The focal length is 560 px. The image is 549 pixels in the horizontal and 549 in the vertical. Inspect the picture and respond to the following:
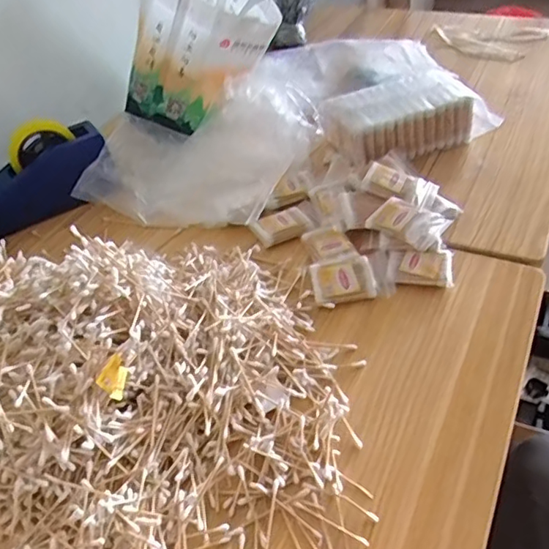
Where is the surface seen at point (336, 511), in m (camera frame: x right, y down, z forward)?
(0.053, 0.204, 0.479)

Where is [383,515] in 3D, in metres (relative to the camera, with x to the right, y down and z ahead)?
(0.093, 0.206, 0.474)

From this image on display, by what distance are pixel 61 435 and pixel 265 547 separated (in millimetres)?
199

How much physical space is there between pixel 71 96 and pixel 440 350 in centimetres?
73.0

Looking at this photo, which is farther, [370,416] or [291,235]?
[291,235]

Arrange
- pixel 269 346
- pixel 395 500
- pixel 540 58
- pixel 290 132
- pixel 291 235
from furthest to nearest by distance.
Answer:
pixel 540 58 > pixel 290 132 > pixel 291 235 > pixel 269 346 > pixel 395 500

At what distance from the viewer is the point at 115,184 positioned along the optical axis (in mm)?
823

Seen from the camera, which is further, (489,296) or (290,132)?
(290,132)

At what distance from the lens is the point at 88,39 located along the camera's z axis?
0.969 m

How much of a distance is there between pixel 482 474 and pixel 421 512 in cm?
6.4

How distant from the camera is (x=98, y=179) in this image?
807 mm

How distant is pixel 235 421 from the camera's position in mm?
537

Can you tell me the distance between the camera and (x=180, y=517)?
1.560ft

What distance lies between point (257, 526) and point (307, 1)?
42.71 inches

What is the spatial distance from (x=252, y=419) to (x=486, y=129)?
574 mm

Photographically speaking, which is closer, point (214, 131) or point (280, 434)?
point (280, 434)

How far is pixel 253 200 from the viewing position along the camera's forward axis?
0.770 meters

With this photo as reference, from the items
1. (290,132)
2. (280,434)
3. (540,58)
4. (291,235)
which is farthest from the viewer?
(540,58)

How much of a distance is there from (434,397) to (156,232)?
0.450 m

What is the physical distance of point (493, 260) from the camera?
67.4cm

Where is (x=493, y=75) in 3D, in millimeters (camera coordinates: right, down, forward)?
(412, -375, 1046)

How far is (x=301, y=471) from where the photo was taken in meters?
0.504

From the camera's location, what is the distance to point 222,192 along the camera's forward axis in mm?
830
